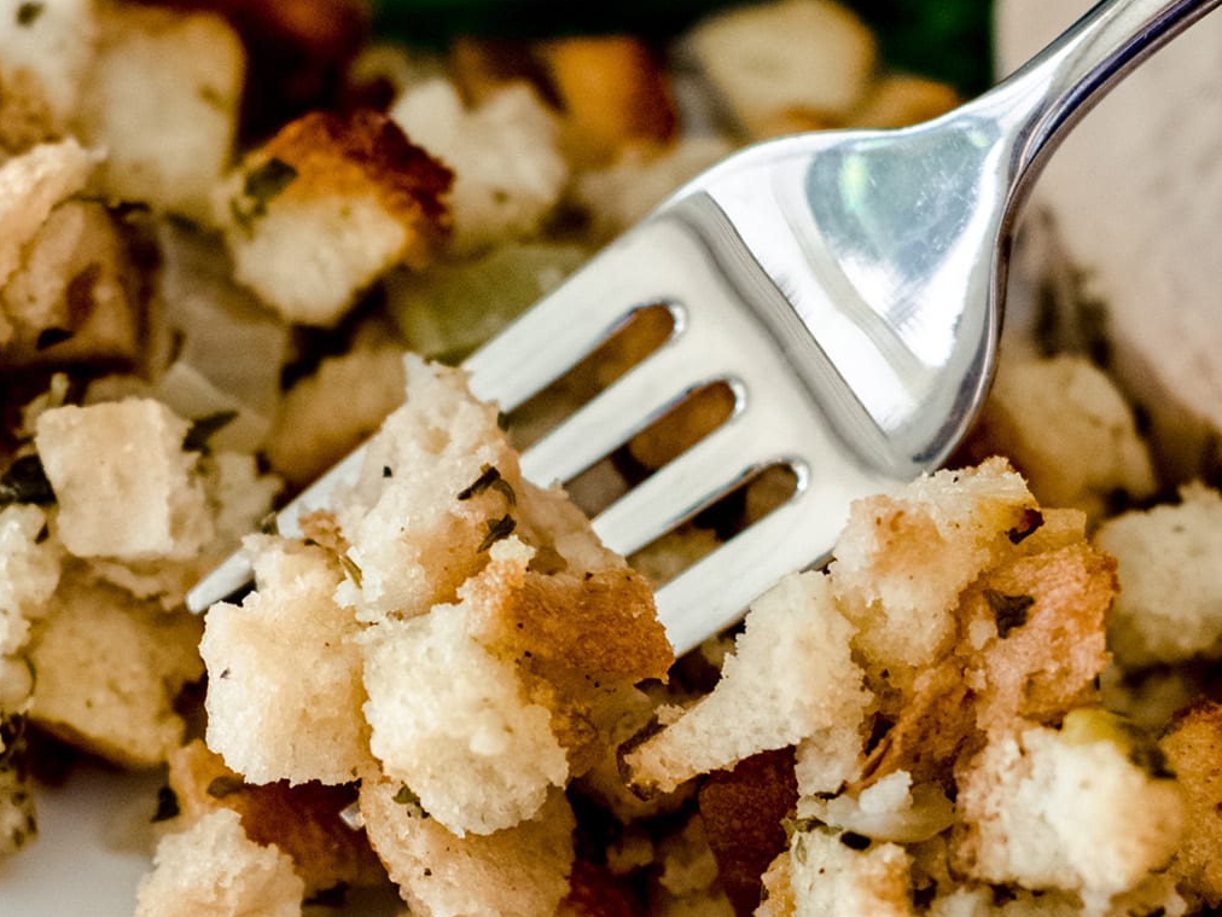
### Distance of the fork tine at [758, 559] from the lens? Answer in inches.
~8.7 inches.

